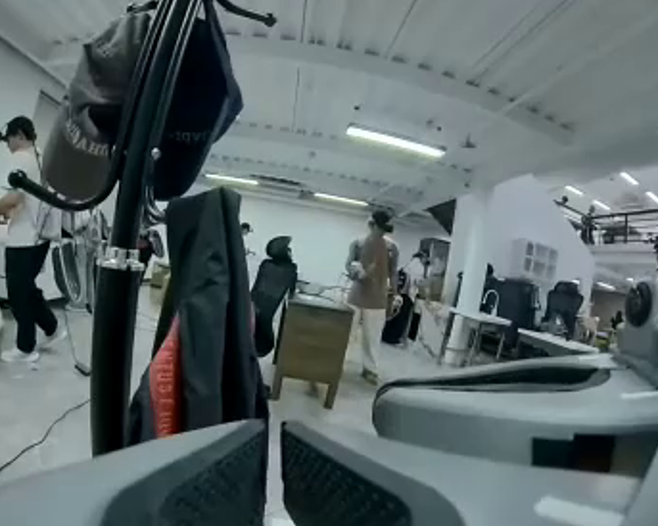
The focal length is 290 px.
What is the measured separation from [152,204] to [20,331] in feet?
7.93

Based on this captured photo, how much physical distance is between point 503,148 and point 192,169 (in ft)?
13.32

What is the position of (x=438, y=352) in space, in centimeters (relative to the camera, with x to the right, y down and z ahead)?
(152.5, 119.8, 386.4)

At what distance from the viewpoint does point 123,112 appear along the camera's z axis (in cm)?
25.6

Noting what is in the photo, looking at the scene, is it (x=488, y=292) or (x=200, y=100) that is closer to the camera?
(x=200, y=100)

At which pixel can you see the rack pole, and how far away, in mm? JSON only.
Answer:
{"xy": [129, 237], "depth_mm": 266}

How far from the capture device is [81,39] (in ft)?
5.84

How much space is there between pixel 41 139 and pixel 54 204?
3.61 m

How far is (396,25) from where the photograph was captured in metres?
1.92

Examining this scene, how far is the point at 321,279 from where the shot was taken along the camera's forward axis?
4401 millimetres

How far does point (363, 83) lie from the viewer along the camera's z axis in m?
2.71

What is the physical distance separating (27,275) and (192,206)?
92.73 inches

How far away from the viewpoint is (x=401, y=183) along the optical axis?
4.49 m

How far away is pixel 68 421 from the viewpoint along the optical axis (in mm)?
993

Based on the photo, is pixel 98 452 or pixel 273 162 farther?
pixel 273 162

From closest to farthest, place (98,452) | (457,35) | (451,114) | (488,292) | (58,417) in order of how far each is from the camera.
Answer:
(98,452) → (58,417) → (457,35) → (451,114) → (488,292)

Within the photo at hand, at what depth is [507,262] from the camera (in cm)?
428.7

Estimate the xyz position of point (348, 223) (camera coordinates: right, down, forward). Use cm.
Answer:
(30.1, -60.8, 451.0)

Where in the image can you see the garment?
(206, 313)
